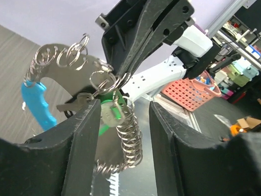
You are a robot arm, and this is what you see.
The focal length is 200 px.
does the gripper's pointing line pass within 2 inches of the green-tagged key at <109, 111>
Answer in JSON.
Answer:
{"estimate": true}
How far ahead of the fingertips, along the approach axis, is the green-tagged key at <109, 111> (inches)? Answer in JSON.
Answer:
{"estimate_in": 0.5}
